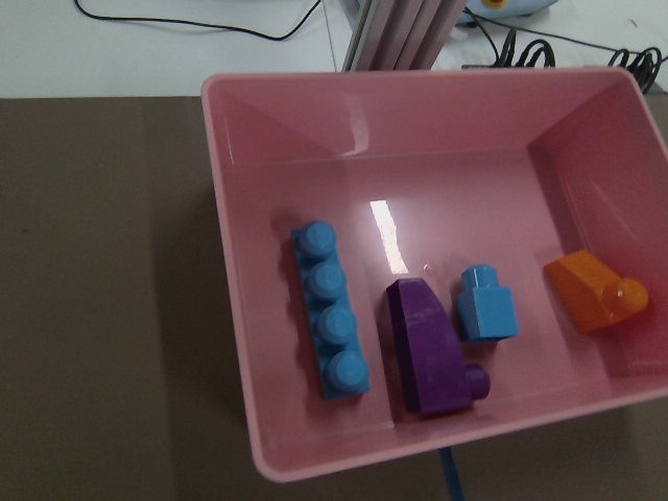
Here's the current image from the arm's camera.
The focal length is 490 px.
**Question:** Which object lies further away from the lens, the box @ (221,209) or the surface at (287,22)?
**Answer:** the surface at (287,22)

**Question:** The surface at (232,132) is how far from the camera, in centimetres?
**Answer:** 35.0 cm

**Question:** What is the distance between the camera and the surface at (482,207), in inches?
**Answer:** 16.7 in

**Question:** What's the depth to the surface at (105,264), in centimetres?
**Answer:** 35.0 cm

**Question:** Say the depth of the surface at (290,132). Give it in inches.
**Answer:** 14.4 in

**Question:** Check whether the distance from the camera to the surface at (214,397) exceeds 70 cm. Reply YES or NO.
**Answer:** NO

